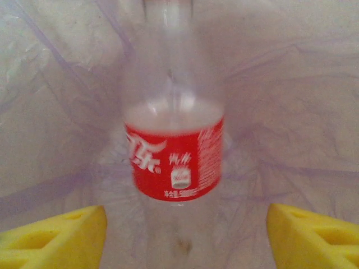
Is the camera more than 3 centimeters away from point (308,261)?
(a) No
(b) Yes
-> (b) Yes
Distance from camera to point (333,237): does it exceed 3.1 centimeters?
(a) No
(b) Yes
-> (b) Yes
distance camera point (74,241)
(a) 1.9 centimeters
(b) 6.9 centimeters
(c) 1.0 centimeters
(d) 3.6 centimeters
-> (b) 6.9 centimeters
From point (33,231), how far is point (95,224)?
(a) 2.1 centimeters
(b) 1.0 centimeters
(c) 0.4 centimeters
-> (a) 2.1 centimeters
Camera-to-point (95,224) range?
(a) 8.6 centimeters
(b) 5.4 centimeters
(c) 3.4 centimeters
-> (a) 8.6 centimeters
